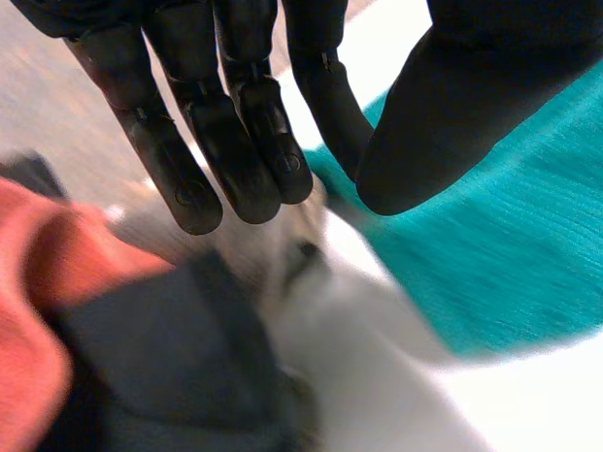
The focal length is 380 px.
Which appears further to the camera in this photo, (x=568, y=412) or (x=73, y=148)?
(x=73, y=148)

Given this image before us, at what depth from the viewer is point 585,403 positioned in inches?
5.89

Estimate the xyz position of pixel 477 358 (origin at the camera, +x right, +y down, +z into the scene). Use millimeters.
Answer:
(83, 63, 180)

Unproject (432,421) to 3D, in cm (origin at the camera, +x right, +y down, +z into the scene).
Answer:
(5.9, 8.9, 17.1)

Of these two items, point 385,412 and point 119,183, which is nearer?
point 385,412

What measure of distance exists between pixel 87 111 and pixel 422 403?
56.3cm

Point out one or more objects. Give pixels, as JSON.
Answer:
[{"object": "dark grey garment", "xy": [175, 360]}]

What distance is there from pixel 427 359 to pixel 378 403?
33 mm

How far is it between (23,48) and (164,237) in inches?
16.92

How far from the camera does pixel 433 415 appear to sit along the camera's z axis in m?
0.17

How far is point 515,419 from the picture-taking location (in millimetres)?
157

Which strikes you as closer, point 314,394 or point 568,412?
point 568,412

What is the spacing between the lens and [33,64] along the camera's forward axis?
0.49m

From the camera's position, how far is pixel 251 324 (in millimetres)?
161

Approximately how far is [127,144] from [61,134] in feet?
0.28

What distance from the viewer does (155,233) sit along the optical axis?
235 mm

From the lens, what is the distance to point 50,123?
0.52m

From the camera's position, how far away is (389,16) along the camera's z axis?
580 millimetres
